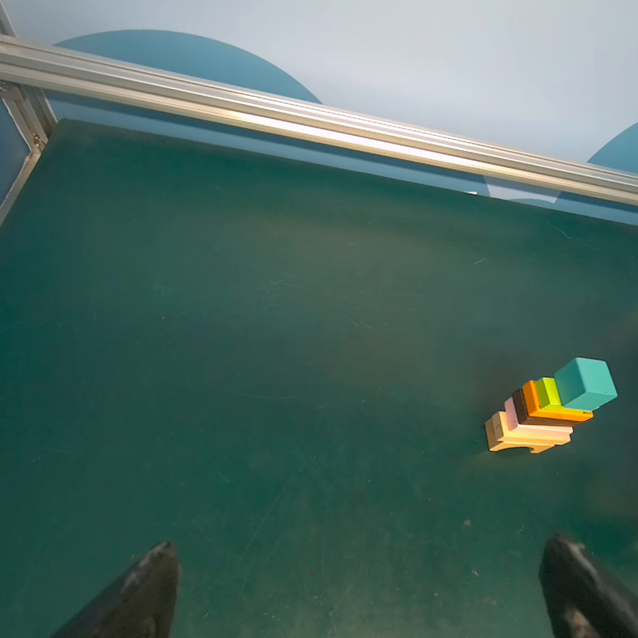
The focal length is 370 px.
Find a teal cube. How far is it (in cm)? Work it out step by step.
Location: (583, 378)
Endpoints: (576, 358), (593, 410)
Span in the image = √((593 - 576)² + (410 - 358)²) = 55 px
Real span ≈ 4.6 cm
Distance = focal length × real span / span in the image = 370 × 4.6 / 55 = 30.9 cm
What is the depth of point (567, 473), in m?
0.403
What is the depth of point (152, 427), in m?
0.329
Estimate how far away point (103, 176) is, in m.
0.442
